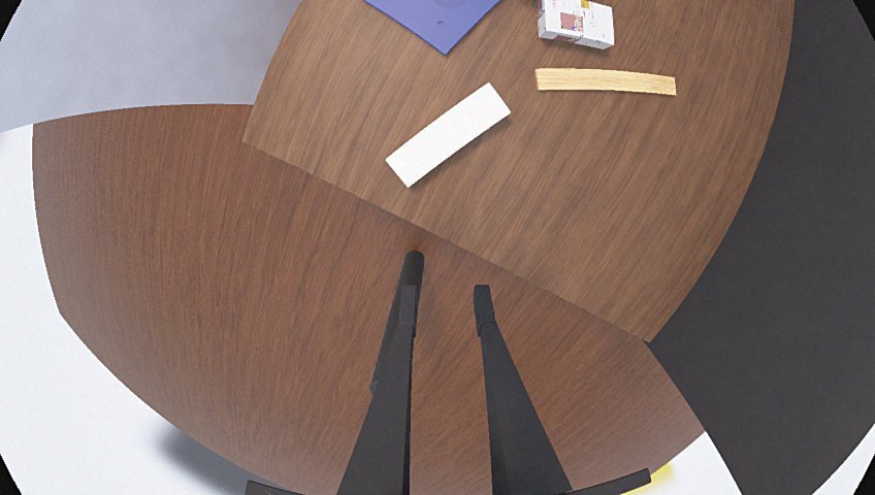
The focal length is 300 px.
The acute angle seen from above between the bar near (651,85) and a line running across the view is 9°.
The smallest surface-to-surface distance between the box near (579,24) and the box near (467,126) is 12.6 cm.
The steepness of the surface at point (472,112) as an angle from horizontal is 0°.
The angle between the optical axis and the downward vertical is 23°.
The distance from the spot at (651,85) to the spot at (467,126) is 35.4 cm.
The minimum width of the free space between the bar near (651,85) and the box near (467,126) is 6.6 cm.
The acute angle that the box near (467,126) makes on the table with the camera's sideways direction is 37°.
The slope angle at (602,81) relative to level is 0°.
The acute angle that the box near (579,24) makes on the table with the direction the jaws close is 0°.
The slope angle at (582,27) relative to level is 0°.
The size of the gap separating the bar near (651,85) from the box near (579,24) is 3.9 cm.
